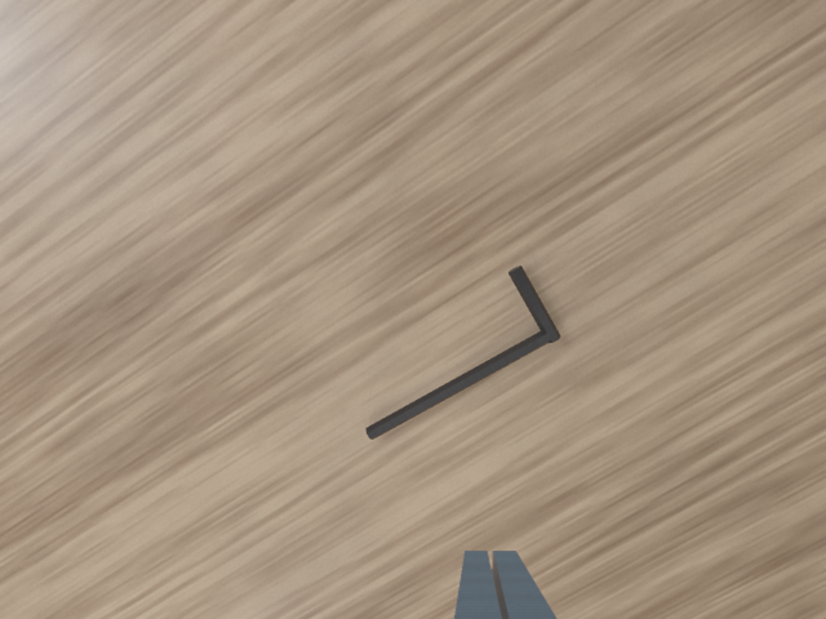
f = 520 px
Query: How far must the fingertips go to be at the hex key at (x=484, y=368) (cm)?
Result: About 12.1 centimeters from the hex key at (x=484, y=368).
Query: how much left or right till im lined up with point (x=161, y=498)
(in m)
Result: From here, 0.122 meters to the left.
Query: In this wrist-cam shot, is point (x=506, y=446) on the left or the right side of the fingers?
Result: That's right.
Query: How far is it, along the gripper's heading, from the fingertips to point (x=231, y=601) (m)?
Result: 0.122 meters ahead.
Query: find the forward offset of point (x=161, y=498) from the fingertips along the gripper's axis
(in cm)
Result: Still 12.5 centimeters.
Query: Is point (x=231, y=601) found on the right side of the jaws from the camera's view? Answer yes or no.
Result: No.
